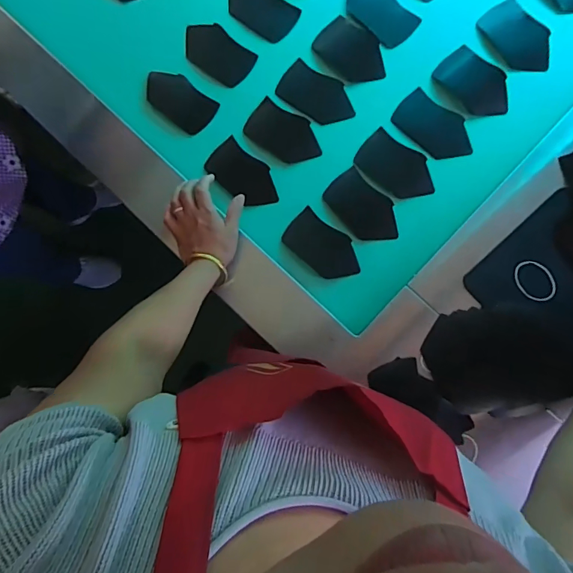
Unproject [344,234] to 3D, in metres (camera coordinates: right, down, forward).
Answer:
(0.089, -0.080, 0.658)

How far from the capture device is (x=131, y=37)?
0.720m

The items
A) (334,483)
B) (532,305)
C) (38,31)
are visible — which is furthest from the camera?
(38,31)

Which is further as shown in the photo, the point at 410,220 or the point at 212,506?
the point at 410,220

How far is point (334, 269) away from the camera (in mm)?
661

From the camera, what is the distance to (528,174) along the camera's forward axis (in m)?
0.636

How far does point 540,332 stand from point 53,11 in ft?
3.006

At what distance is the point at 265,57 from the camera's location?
0.708 m

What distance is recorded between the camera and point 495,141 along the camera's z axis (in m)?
0.663

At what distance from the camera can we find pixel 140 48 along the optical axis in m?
0.720

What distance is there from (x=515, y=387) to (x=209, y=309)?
515 millimetres

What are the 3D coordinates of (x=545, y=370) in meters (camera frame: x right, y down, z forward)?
(0.358, 0.116, 0.593)

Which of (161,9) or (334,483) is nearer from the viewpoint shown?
(334,483)

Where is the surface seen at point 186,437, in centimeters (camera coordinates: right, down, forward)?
(-6.1, 9.3, 26.4)

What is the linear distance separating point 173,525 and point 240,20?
2.487 ft

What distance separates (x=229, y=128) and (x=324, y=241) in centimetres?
24.3

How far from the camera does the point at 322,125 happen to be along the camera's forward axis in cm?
70.1

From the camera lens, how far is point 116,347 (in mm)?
422

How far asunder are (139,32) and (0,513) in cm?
75.7

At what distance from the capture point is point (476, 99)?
67.3 centimetres

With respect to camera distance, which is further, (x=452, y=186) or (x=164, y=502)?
(x=452, y=186)

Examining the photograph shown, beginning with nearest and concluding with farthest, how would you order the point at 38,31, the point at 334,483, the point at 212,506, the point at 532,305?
the point at 212,506 < the point at 334,483 < the point at 532,305 < the point at 38,31

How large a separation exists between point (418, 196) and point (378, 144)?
0.341ft
